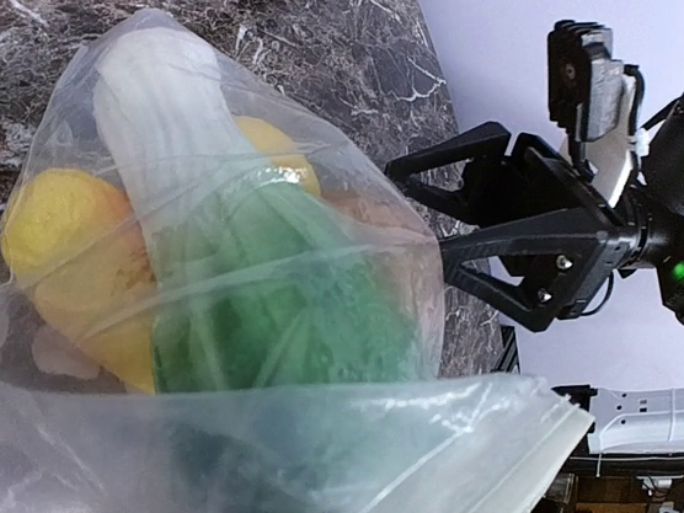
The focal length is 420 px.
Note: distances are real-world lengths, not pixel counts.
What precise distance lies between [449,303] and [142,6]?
39.7 centimetres

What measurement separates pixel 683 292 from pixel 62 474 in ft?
1.101

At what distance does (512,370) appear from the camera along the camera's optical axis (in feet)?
2.154

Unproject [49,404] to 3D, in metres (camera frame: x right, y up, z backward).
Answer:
(-0.096, -0.048, -0.110)

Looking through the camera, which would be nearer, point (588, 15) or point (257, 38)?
point (257, 38)

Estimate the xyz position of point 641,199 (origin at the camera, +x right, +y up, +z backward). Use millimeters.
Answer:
(187, 37, -216)

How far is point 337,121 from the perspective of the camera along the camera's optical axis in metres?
0.321

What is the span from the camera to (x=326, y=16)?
330mm

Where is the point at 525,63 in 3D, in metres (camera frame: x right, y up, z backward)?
(0.279, 0.292, -0.552)

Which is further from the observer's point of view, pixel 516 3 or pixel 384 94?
pixel 516 3

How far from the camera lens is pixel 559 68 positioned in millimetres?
175

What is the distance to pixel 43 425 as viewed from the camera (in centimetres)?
10.6

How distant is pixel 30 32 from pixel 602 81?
0.849 ft

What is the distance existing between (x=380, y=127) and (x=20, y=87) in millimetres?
300

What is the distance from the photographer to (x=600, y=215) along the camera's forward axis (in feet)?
0.566

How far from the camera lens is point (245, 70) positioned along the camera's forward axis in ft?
0.792

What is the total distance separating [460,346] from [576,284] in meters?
0.309

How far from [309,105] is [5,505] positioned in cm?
29.4

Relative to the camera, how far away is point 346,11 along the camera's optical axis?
14.15 inches

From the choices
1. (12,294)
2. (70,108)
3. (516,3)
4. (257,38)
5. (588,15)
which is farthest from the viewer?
(516,3)

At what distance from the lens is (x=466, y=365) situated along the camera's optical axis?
1.581ft

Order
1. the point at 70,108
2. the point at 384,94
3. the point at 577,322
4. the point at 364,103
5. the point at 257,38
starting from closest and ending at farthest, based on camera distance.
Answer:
the point at 70,108
the point at 257,38
the point at 364,103
the point at 384,94
the point at 577,322

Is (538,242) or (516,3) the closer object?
(538,242)
